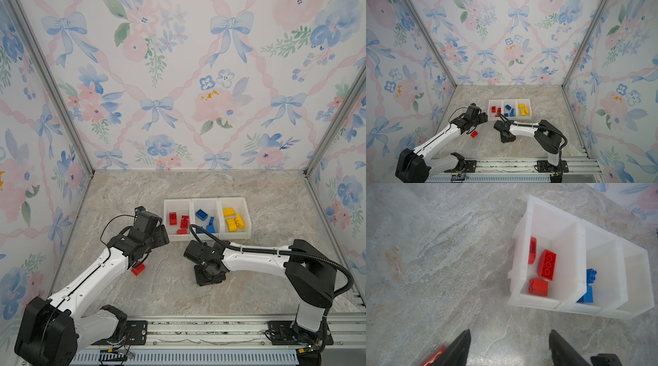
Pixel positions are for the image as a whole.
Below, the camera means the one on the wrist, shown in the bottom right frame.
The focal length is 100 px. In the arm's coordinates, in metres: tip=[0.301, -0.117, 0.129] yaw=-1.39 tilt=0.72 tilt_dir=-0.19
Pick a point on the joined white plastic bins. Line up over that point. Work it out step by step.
Joined white plastic bins: at (520, 259)
Where the gripper would land: (490, 315)
Offset right in the image ≈ 0.036 m
Offset up in the image ≈ 0.091 m
Image right, in the arm's axes = (cos(yaw), sin(yaw)) = (cos(-1.39), sin(-1.39)) = (0.180, -0.984)
Image up, in the arm's axes = (-sin(yaw), cos(yaw)) = (0.984, 0.180)
Move = offset right × image right + offset up × image up = 0.036 × (0.180, -0.984) + 0.091 × (0.984, 0.180) = (0.096, -0.019) m
New position = tip + move = (0.301, -0.117) + (0.096, -0.019) = (0.397, -0.136) m
Distance to move = √(0.096² + (-0.019)²) = 0.098 m
Lined up before the move (within 0.02 m)? 0.098 ≥ 0.02, so no
